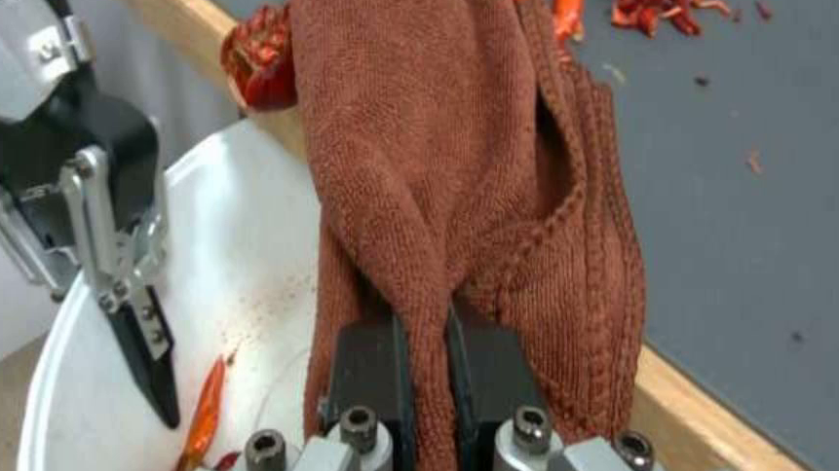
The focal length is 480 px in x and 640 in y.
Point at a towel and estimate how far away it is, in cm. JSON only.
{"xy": [455, 131], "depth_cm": 14.8}
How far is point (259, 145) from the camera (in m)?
0.254
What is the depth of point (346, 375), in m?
0.100
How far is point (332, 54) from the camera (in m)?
0.149
